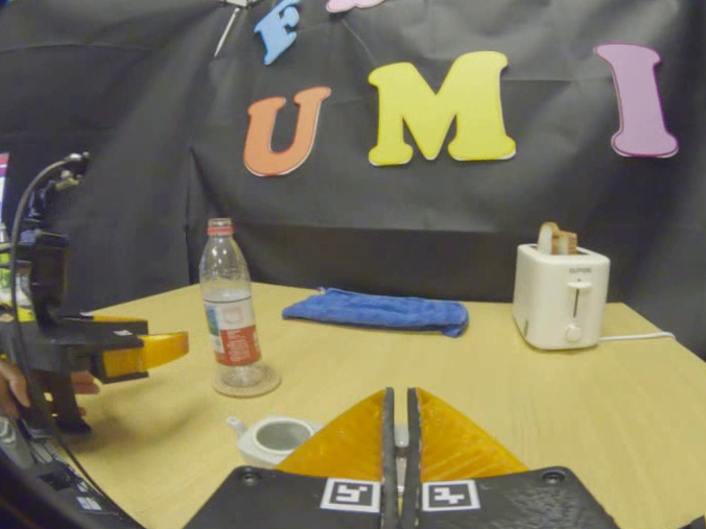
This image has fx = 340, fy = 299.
### Which is farther away in this picture, the spot at pixel (266, 199) or the spot at pixel (520, 93)? Answer in a sentence.
From the camera's viewpoint, the farther of the spot at pixel (266, 199) and the spot at pixel (520, 93) is the spot at pixel (266, 199).

### What depth would a depth sensor at the camera report for the coaster in inches? Answer in a sentence. Don't guess: give none if it isn't shown.
Along the camera's viewing axis, the coaster is 15.7 inches out.

### The spot at pixel (361, 75) is how far from the spot at pixel (352, 418) in inches? Answer in a sentence.
Between the spot at pixel (352, 418) and the spot at pixel (361, 75), the distance is 39.9 inches.

### If I'm looking through this camera, how far away is the blue cloth in inches? Answer in a sentence. Don't guess: give none if it isn't shown.
The camera depth at the blue cloth is 25.6 inches.

